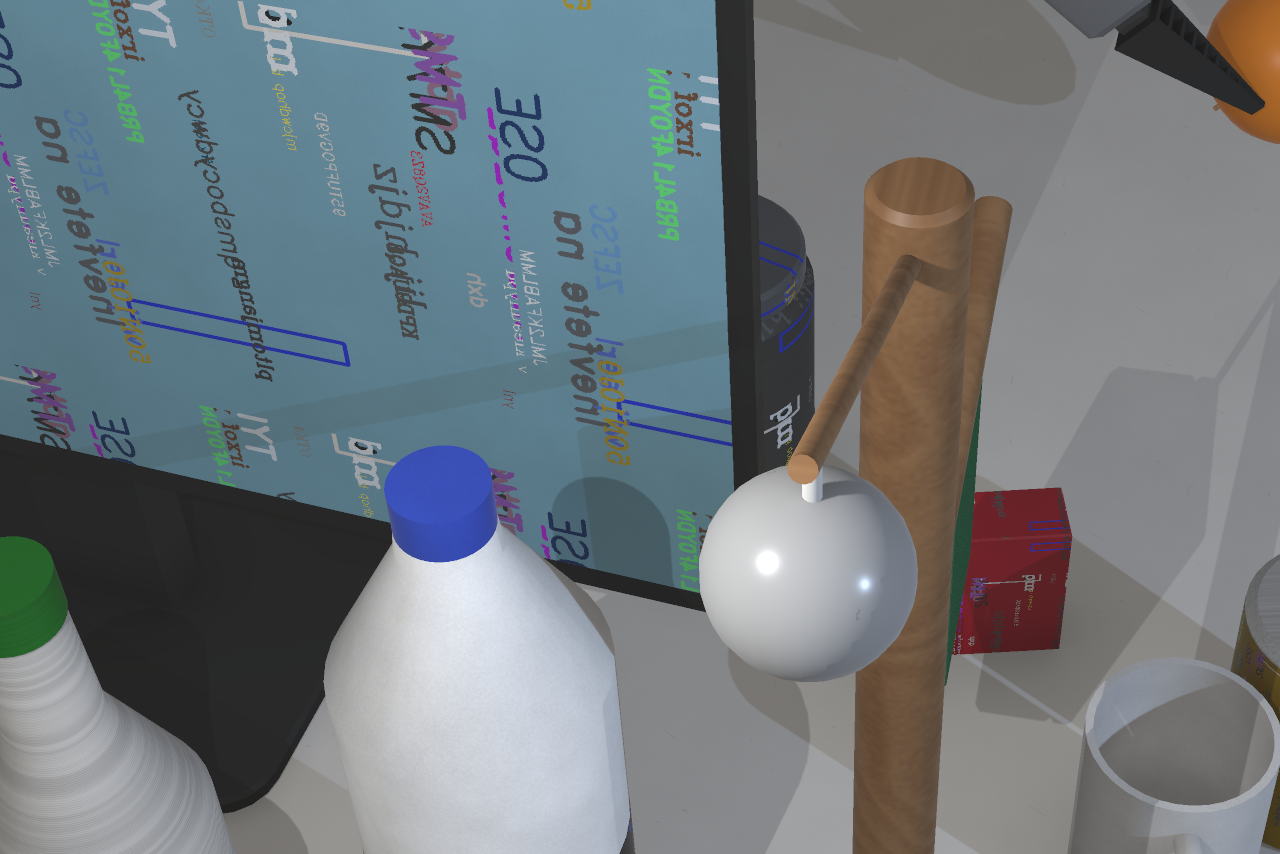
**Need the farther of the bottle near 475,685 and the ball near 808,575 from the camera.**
bottle

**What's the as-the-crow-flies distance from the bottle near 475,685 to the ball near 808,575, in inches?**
10.4

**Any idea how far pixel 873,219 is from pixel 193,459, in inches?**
18.4

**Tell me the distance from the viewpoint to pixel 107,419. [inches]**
35.3

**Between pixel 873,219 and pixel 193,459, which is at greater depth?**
pixel 193,459

